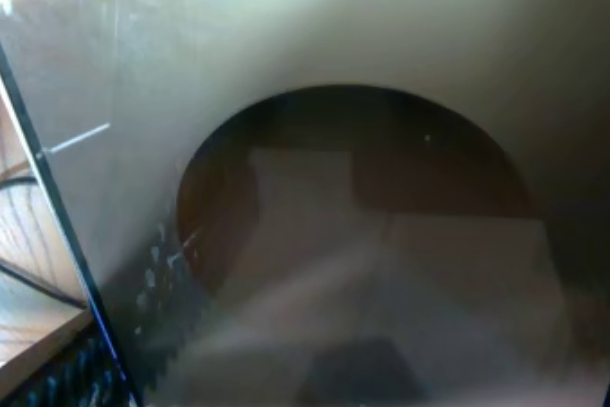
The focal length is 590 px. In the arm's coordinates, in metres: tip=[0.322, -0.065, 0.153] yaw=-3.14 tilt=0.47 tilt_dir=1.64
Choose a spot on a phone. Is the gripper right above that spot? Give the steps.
Phone: pixel (351, 18)
Where the gripper would land: (374, 337)
Offset right in the picture ≈ -0.003 m
Offset up in the picture ≈ 0.048 m
Picture right, in the arm's axes = (cos(yaw), sin(yaw)) = (cos(-3.14), sin(-3.14)) = (-1.000, -0.002)
Picture up, in the arm's axes = (-sin(yaw), cos(yaw)) = (0.002, -1.000)
Move = offset right * picture right + offset up * picture up = -0.003 * (-1.000, -0.002) + 0.048 * (0.002, -1.000) = (0.003, -0.048) m
New position = tip + move = (0.322, -0.065) + (0.003, -0.048) = (0.325, -0.113) m
Distance to move = sqrt(0.003^2 + (-0.048)^2) = 0.048 m
Lined up (within 0.02 m)? 0.048 >= 0.02, so no
